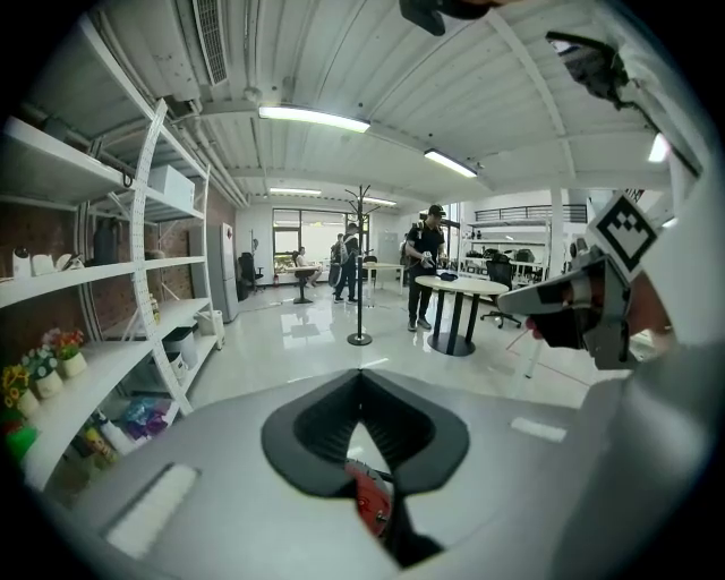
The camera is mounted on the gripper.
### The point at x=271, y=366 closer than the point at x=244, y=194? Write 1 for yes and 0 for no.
1

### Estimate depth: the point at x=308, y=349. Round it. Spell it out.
six feet

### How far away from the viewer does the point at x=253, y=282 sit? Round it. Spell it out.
fourteen feet

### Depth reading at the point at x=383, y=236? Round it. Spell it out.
eighteen feet

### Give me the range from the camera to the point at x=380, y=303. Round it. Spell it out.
eleven feet

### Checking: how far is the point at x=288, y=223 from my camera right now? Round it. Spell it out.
fifteen feet

